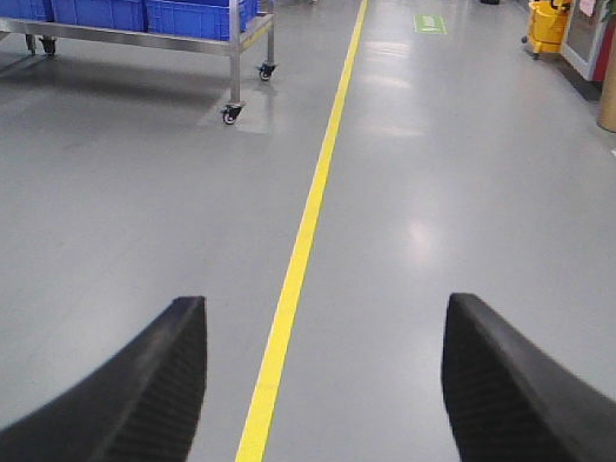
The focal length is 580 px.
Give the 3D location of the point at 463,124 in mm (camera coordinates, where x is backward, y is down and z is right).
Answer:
(-3029, -566, 824)

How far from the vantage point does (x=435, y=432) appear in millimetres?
1364

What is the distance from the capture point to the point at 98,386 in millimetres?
95

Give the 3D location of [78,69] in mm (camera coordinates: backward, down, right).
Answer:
(-3426, -949, -1347)

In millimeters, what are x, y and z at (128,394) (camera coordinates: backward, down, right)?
(-91, 25, -27)

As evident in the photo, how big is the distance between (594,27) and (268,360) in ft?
9.741

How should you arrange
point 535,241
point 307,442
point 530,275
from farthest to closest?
point 535,241 > point 530,275 > point 307,442

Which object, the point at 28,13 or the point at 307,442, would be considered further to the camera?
the point at 28,13

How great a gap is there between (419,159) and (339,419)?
1527 millimetres

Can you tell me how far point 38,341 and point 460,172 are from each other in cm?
176.7

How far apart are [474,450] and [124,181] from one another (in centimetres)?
231.8

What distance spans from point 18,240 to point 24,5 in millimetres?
1470

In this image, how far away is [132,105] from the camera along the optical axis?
2993 millimetres

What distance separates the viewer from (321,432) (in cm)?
134.9

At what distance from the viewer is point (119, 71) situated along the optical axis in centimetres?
346.3

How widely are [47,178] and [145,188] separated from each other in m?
0.386

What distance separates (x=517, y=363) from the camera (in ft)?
0.325

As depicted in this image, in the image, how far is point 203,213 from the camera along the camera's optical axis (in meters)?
2.121

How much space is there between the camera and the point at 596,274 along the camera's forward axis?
1935mm

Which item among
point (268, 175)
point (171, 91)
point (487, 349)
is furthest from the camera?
point (171, 91)

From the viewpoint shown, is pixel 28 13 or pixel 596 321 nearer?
pixel 596 321

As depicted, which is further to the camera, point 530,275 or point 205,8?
point 205,8

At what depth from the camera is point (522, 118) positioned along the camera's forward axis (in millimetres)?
3163
